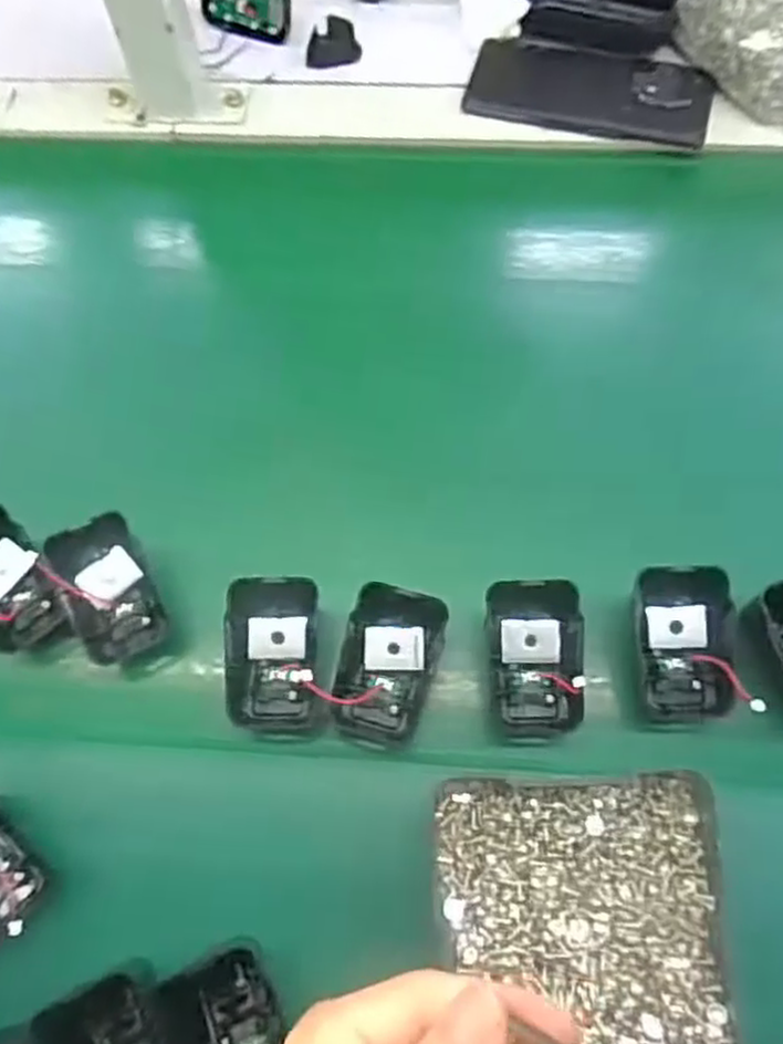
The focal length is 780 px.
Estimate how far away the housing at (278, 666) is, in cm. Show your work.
Edges: (270, 577), (274, 735)
Real size parallel to the image plane ≈ 7.6 cm
Size in pixels = √((274 − 270)² + (735 − 577)²) = 158 px
Depth = focal length × real size / size in pixels = 780 × 7.6 / 158 = 37.5 cm
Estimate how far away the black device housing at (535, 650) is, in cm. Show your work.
Edges: (533, 580), (538, 738)
Real size parallel to the image plane ≈ 7.6 cm
Size in pixels = √((538 − 533)² + (738 − 580)²) = 158 px
Depth = focal length × real size / size in pixels = 780 × 7.6 / 158 = 37.5 cm
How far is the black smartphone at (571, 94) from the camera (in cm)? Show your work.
Edges: (471, 74), (711, 111)
Real size parallel to the image plane ≈ 16.5 cm
Size in pixels = √((711 − 471)² + (111 − 74)²) = 243 px
Depth = focal length × real size / size in pixels = 780 × 16.5 / 243 = 53.0 cm
